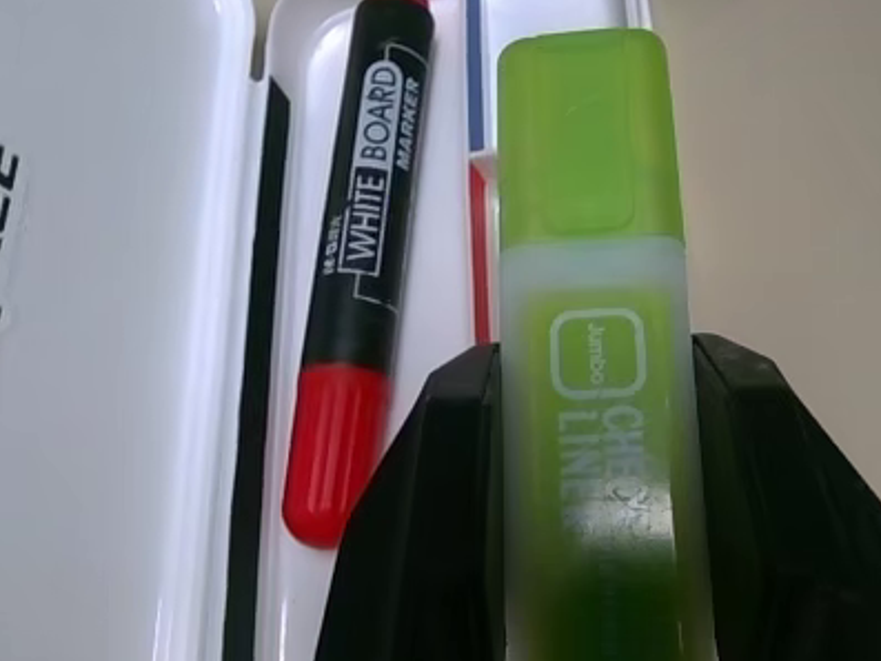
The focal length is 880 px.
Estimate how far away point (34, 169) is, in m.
0.153
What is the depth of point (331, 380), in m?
0.163
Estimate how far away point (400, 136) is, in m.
0.183
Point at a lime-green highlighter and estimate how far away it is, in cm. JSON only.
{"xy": [589, 358], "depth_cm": 10.6}
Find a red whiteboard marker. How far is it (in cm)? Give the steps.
Location: (358, 258)
Endpoints: (317, 261), (403, 271)
Apparent size = sqrt((403 - 317)^2 + (271 - 261)^2) = 87 px
Physical size: about 1.7 cm
Distance from the camera = focal length * physical size / apparent size = 880 * 1.7 / 87 = 17.2 cm
